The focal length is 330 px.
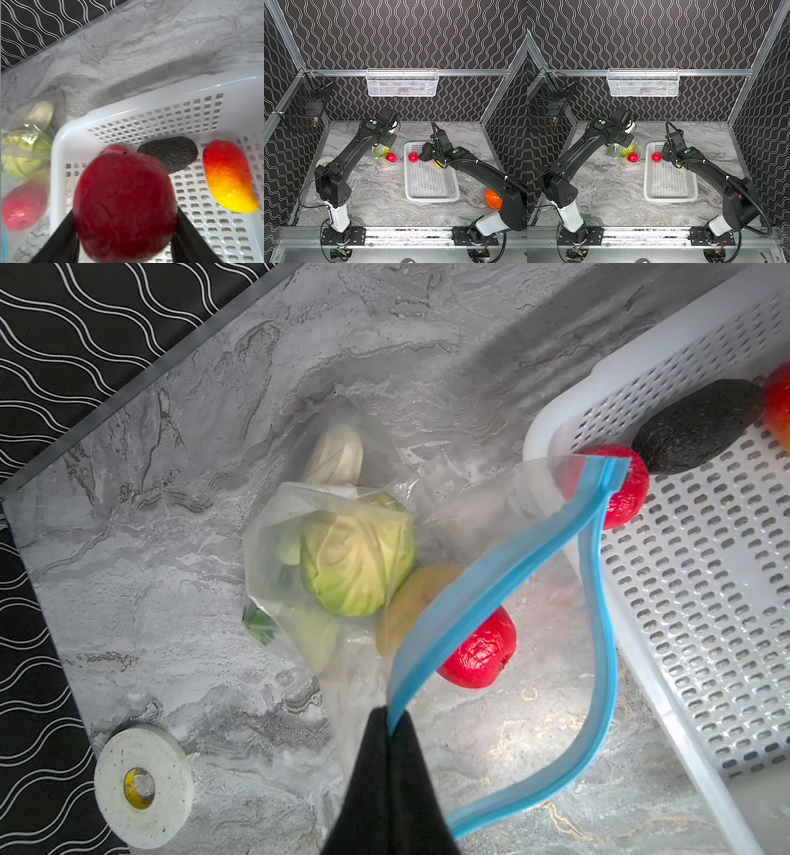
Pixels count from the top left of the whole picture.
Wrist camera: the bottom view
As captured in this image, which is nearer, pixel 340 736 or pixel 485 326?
pixel 485 326

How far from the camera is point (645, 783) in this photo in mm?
289

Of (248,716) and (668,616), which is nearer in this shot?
(668,616)

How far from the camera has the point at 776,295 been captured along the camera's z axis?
0.183 metres

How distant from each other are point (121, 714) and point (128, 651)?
0.069m

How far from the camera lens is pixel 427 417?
31.2 centimetres

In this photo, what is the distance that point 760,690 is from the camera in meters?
0.268

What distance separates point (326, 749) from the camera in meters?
0.342

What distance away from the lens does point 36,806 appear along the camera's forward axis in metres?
0.389

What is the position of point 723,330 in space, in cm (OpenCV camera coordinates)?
(19.9, -12.9, 19.3)

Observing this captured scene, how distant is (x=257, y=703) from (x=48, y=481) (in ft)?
1.202

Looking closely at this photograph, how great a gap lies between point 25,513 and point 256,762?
406 mm

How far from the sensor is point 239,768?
0.362m

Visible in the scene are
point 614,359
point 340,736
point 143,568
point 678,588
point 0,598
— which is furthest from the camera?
point 0,598

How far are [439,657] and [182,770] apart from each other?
411 millimetres

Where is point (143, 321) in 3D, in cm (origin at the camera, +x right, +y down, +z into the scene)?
(-27.6, -24.3, 34.7)

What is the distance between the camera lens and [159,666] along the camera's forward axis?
377mm
